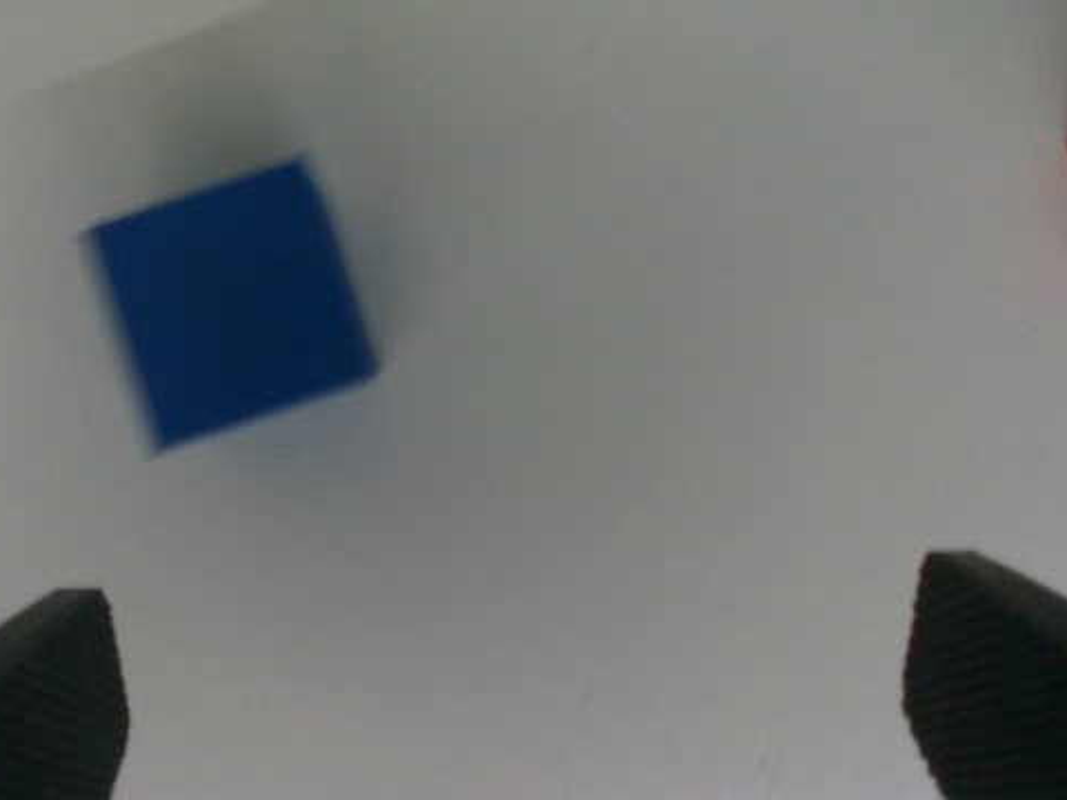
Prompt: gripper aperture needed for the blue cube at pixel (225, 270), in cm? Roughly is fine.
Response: 5 cm

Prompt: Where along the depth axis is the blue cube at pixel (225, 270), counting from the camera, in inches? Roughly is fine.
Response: 8 in

